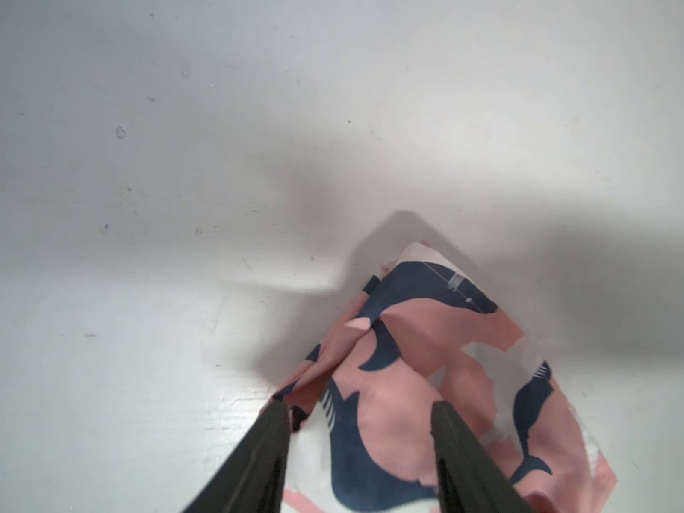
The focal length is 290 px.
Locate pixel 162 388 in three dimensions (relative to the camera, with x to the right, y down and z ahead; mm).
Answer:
(-99, 68, 169)

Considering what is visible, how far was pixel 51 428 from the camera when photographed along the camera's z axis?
0.520 ft

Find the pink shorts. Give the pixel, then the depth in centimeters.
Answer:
(401, 377), 14.6 centimeters

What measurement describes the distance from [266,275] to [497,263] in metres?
0.174

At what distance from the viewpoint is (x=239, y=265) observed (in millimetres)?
176

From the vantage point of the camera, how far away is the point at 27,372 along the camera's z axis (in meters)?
0.156

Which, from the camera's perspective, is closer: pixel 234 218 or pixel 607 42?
pixel 234 218

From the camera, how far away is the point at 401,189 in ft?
0.649

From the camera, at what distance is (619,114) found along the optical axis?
0.813 feet

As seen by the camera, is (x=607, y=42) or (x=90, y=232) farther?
(x=607, y=42)

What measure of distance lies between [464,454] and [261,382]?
0.456ft

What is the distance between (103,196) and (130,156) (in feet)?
0.078

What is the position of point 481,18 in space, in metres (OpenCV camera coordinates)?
(0.108, -0.172, 0.210)

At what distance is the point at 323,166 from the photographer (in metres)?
0.185

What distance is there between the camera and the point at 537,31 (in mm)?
223

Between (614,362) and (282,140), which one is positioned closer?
(282,140)

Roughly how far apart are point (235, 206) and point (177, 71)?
75mm

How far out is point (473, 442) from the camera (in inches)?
2.88
